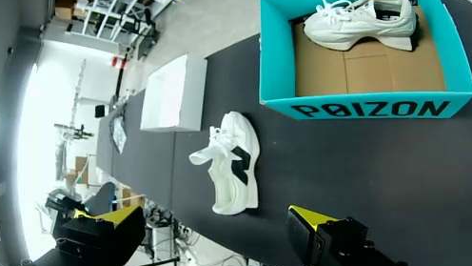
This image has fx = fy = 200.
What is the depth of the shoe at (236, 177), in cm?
55.8
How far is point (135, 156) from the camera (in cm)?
127.0
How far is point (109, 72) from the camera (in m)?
4.33
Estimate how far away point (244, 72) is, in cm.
62.6
